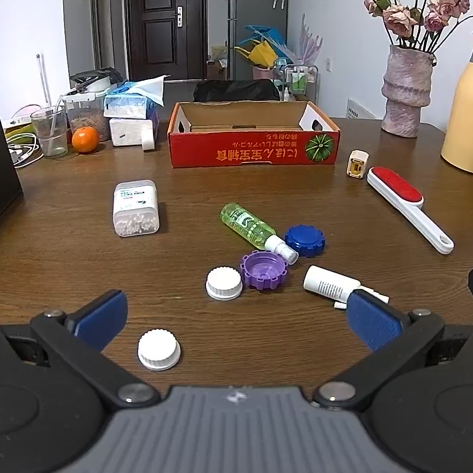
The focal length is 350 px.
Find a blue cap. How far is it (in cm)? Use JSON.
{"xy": [304, 240], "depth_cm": 44.1}
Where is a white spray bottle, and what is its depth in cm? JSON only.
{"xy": [332, 282], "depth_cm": 36.4}
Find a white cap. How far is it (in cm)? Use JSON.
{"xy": [159, 349], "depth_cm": 30.0}
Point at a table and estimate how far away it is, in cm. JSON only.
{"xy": [65, 223], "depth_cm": 49.6}
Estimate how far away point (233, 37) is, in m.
3.030
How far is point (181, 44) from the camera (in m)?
4.567
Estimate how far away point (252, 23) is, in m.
2.970
